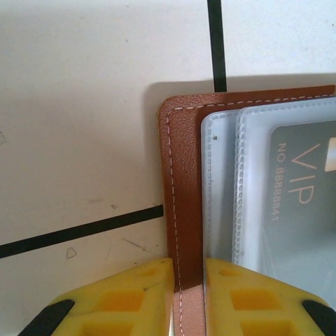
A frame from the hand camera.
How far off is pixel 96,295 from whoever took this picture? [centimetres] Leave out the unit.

6.7

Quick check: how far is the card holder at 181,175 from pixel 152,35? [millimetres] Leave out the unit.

38

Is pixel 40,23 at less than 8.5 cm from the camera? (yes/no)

Yes

